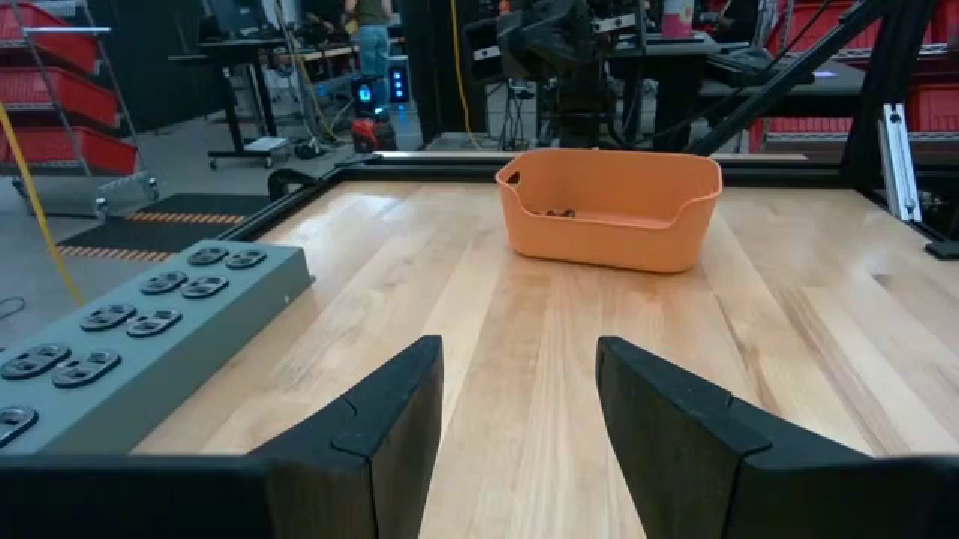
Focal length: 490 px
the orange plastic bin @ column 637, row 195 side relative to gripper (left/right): right
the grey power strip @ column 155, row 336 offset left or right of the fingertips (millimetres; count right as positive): -231
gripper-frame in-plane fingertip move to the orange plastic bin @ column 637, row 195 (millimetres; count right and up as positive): (153, -42)
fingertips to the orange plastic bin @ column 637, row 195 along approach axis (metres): 0.42
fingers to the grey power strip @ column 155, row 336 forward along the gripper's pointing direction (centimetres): 19
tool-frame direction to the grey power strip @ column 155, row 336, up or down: down
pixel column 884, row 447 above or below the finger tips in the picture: below
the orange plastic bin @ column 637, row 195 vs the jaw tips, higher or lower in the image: higher
